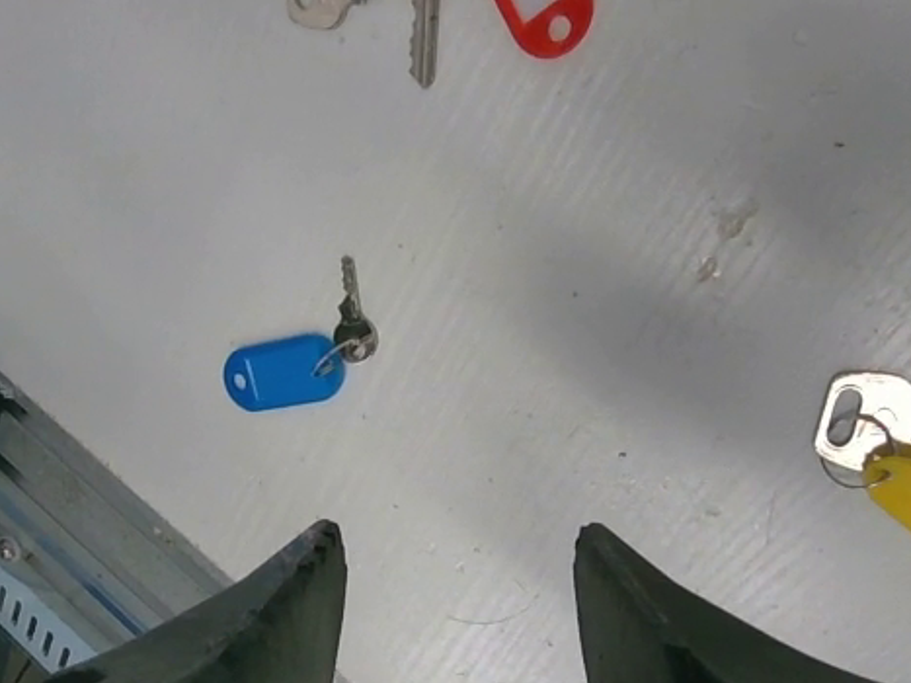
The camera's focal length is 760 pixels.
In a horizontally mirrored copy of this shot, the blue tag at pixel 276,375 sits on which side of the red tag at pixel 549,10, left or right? Right.
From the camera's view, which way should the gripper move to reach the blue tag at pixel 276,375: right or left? Left.
